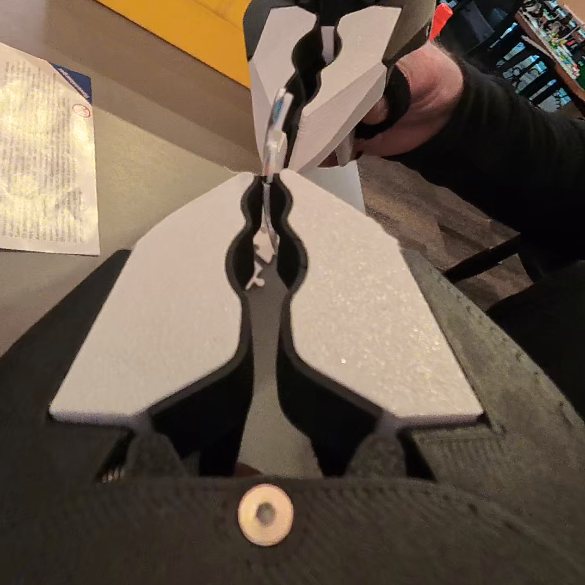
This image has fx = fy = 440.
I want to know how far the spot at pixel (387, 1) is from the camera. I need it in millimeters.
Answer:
Depth: 186 mm.
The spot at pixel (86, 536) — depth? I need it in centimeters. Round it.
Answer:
It's roughly 5 cm from the lens.
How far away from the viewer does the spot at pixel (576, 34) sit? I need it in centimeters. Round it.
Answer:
About 280 cm.
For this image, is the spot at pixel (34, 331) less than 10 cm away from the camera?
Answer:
yes
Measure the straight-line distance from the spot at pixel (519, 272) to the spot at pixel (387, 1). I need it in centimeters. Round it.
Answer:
Around 249 cm.
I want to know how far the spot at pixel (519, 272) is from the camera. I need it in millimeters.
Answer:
Roughly 2399 mm from the viewpoint.
